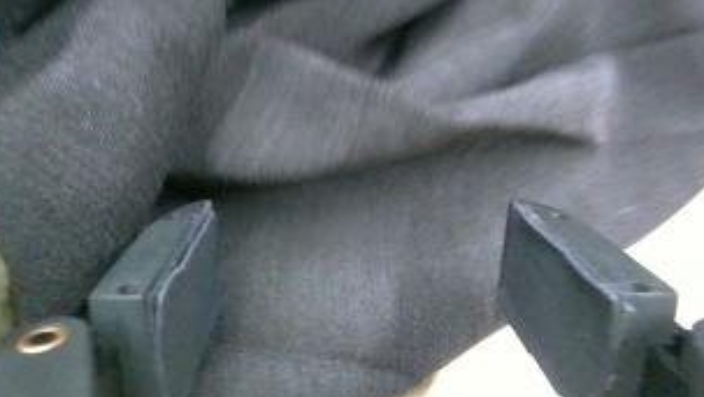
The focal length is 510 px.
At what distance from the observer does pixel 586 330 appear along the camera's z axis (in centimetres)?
7.3

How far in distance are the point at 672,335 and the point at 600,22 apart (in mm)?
155

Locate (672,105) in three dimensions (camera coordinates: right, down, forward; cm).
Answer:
(11.4, -3.3, 19.0)

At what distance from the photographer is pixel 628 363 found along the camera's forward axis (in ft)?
0.225

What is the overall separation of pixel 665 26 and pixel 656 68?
1.6 centimetres

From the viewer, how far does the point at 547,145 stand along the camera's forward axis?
0.566ft

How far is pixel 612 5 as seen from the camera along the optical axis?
0.191 meters

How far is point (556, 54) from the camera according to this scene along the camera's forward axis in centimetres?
18.7

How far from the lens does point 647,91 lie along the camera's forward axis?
19.0 cm

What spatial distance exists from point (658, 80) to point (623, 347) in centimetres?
15.6

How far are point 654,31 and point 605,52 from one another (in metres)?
0.019

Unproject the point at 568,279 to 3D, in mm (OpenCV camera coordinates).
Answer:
(32, 12, 77)

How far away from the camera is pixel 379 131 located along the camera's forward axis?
0.447ft

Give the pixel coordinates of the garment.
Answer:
(342, 100)

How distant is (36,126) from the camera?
7.8cm
